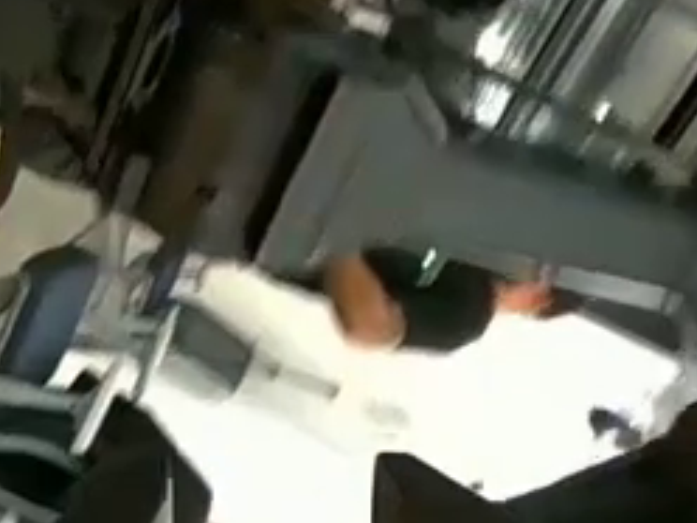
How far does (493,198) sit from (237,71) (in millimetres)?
101

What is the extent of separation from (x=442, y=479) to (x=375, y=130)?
7.32 inches

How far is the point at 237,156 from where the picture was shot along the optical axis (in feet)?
0.867

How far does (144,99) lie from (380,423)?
363.8cm

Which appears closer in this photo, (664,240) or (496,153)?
(496,153)

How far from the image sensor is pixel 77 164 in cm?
29.4

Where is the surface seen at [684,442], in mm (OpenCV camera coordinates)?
(52, 29, 152)

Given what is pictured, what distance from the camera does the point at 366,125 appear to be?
270 mm

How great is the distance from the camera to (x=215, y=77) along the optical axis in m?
0.260

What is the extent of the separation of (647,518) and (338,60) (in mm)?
159

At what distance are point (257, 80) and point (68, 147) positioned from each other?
7.7cm

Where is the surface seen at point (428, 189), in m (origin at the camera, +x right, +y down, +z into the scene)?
(0.024, -0.022, 0.297)

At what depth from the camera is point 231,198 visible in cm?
27.1

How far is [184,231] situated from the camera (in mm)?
276

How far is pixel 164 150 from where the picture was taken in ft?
0.897

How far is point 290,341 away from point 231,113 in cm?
354.7

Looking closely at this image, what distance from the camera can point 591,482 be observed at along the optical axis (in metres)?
0.145

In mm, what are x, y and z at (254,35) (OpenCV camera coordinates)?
(-27, -62, 257)

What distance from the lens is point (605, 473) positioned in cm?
14.8
